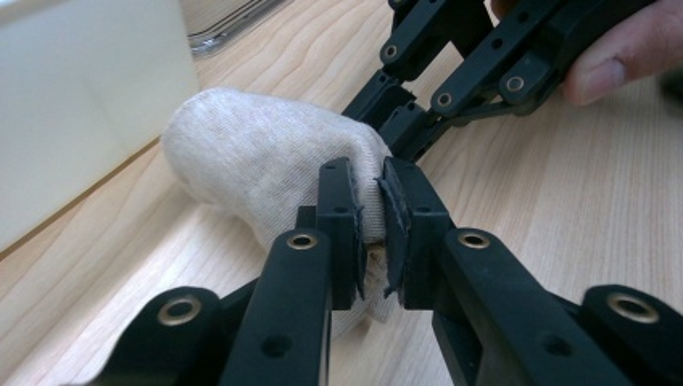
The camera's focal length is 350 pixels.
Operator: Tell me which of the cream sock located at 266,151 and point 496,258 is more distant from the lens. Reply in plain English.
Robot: Probably the cream sock located at 266,151.
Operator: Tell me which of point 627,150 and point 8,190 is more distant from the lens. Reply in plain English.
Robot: Probably point 627,150.
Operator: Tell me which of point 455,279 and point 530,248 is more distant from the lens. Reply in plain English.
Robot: Probably point 530,248.
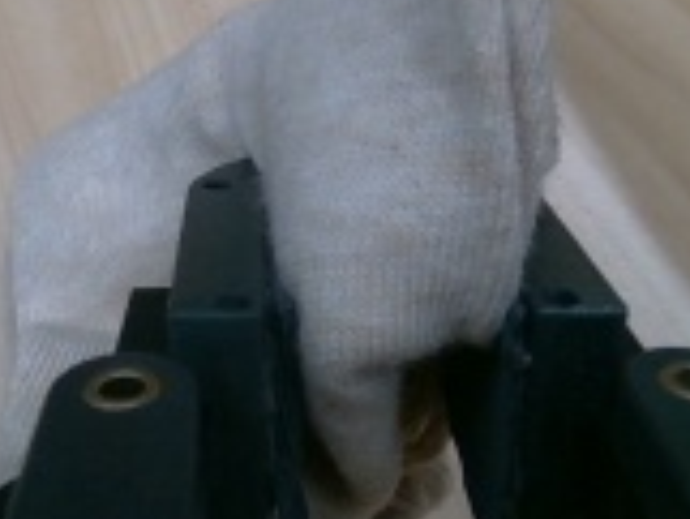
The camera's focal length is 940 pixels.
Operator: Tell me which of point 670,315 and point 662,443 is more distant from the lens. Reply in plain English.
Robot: Probably point 670,315.
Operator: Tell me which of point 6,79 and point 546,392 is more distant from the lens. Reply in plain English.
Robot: Probably point 6,79.
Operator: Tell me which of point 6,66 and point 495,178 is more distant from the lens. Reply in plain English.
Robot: Probably point 6,66.
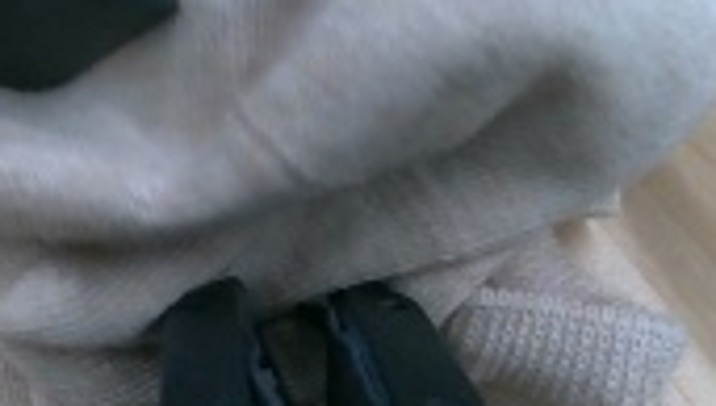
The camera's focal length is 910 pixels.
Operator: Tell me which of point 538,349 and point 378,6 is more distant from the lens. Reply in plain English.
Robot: Probably point 538,349.
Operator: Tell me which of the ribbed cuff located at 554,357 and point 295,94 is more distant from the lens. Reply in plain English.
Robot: Probably the ribbed cuff located at 554,357.
